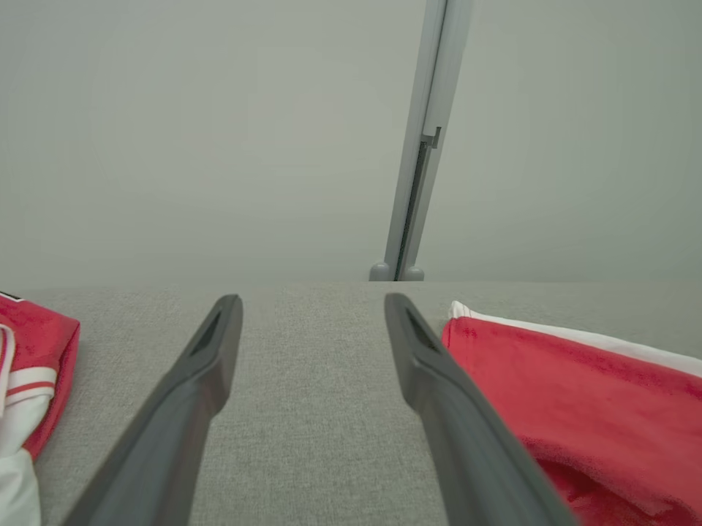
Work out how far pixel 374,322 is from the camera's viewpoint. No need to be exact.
I'd estimate 33 centimetres.
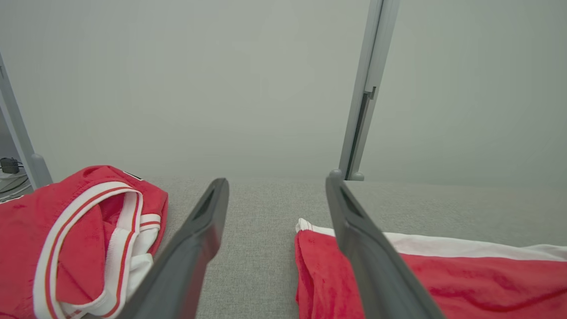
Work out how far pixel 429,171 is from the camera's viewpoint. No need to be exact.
I'd estimate 79 centimetres.
